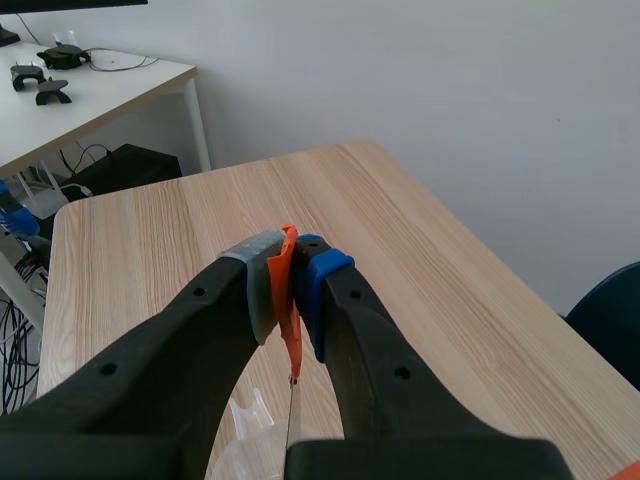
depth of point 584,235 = 100.5 centimeters
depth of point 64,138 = 82.6 centimeters
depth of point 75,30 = 120.9 centimeters
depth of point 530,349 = 46.1 centimeters
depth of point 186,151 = 131.1 centimeters
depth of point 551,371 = 44.0 centimeters
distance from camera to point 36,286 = 114.0 centimeters
